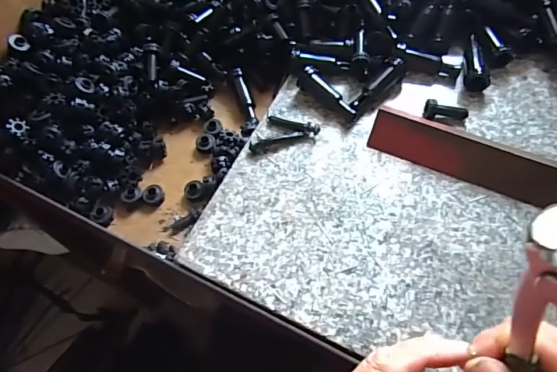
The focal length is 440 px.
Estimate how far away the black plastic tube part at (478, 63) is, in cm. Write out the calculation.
Opposite edges: (474, 34), (473, 93)
Real span ~ 5.8 cm
Span in the image = sqrt((474 - 473)**2 + (93 - 34)**2) = 59 px
Depth = focal length * real span / span in the image = 440 * 5.8 / 59 = 43.3 cm
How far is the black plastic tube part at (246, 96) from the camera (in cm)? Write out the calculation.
Opposite edges: (235, 68), (253, 124)
Real span ~ 6.1 cm
Span in the image = sqrt((253 - 235)**2 + (124 - 68)**2) = 59 px
Depth = focal length * real span / span in the image = 440 * 6.1 / 59 = 45.5 cm
